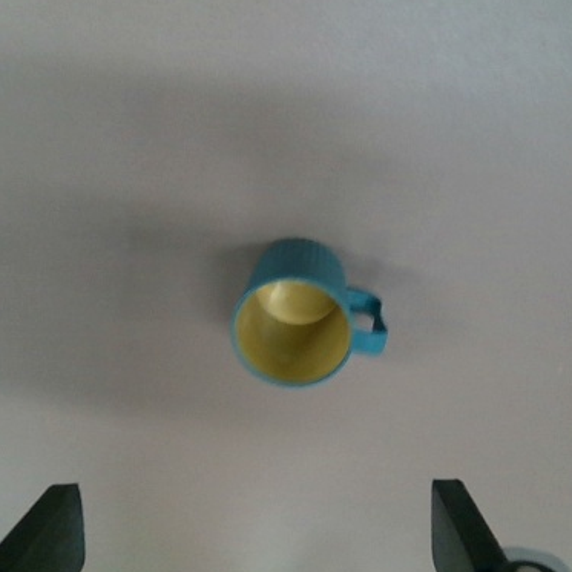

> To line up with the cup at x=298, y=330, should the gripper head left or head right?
right
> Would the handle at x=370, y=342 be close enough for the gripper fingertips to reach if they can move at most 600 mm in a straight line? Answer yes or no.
yes
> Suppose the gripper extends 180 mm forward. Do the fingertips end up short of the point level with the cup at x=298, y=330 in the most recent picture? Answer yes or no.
yes
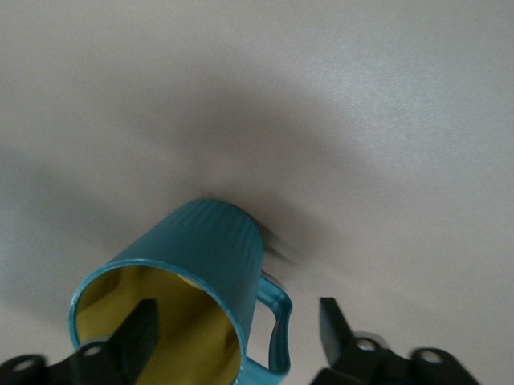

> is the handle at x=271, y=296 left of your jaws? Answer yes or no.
no
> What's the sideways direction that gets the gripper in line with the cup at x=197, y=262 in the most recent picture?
left
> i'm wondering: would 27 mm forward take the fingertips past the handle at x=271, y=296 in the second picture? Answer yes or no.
no
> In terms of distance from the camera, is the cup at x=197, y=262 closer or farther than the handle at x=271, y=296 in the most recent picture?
closer
